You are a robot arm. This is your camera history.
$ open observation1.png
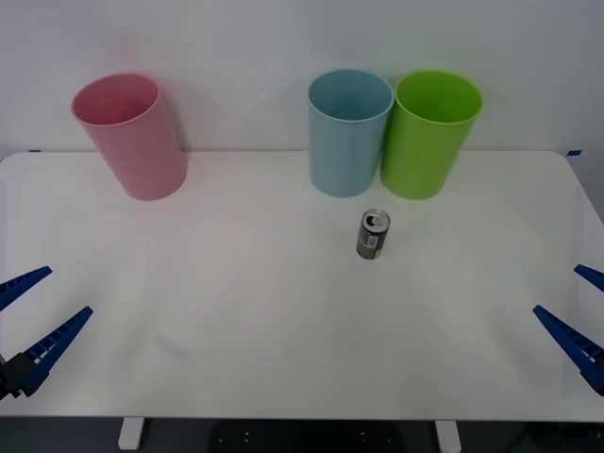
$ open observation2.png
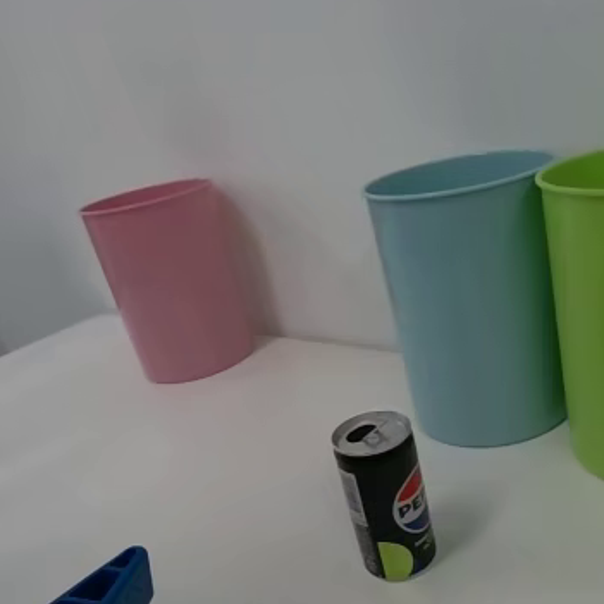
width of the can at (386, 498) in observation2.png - 50 millimetres.
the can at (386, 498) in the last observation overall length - 114 millimetres.
